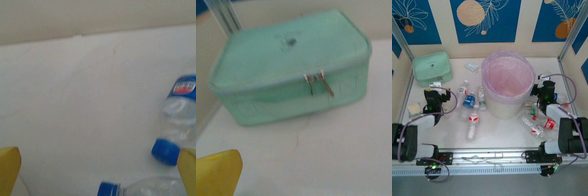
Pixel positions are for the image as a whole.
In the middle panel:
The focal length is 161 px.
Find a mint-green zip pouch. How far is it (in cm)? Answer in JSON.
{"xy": [289, 69], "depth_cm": 22.6}
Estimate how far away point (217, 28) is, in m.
0.41
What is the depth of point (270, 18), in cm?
43.1
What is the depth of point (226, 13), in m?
0.42
